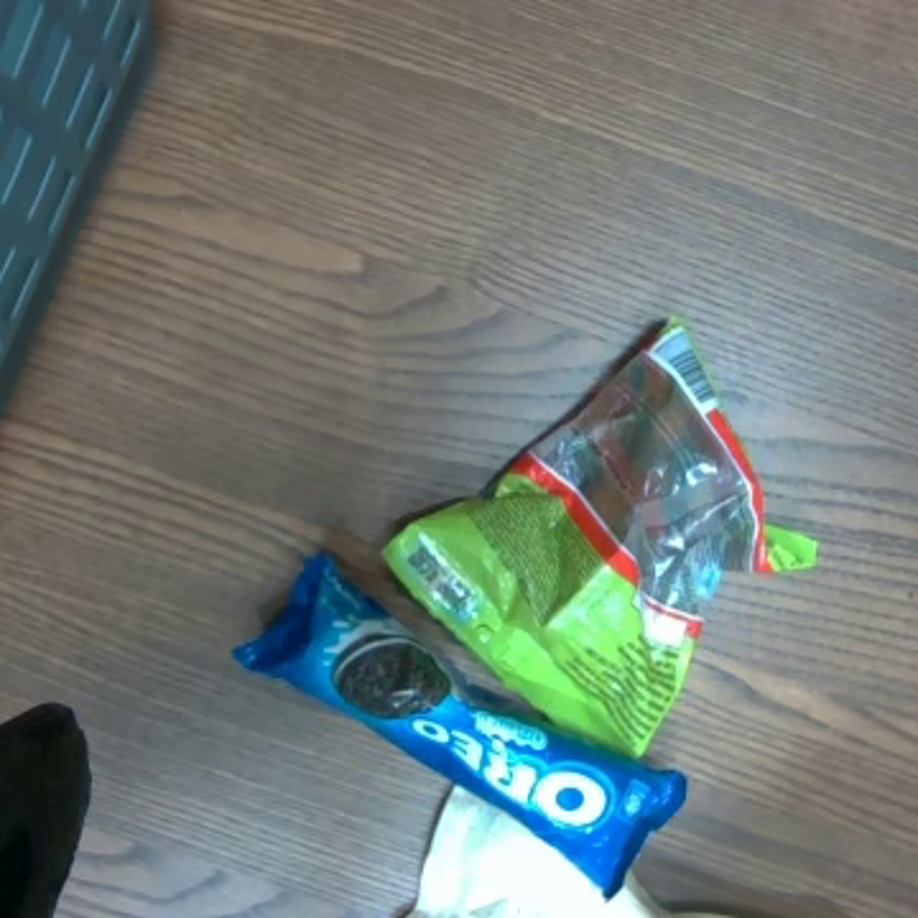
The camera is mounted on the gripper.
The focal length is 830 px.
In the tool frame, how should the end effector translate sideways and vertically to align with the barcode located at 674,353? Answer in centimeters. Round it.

7 cm to the right / 4 cm down

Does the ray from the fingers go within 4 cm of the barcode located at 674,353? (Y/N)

N

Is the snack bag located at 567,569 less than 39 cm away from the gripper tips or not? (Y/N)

Y

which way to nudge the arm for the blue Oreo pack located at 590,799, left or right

Right

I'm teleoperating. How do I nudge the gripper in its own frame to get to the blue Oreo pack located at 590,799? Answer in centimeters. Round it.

3 cm to the right / 20 cm down / 18 cm forward

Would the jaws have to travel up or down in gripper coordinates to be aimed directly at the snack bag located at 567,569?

Down

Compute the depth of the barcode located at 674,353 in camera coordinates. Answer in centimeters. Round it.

35 cm

